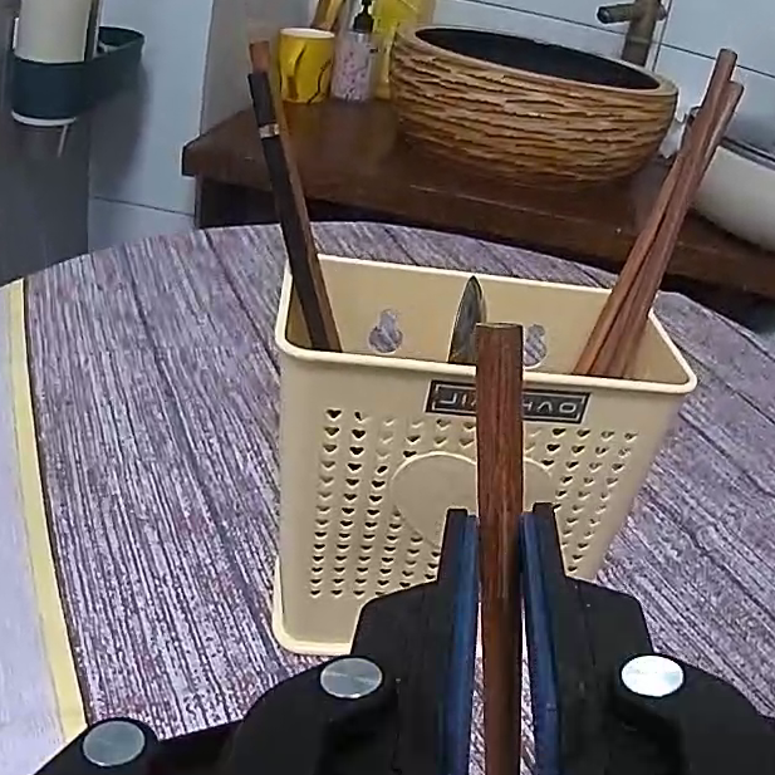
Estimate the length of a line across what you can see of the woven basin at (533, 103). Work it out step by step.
True span: about 34.5 cm
Edge pixels: (387, 83), (658, 143)
Span in the image = sqrt((658 - 387)^2 + (143 - 83)^2) = 278 px
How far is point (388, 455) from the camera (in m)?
0.252
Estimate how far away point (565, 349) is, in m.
0.320
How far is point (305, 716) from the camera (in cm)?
7.3
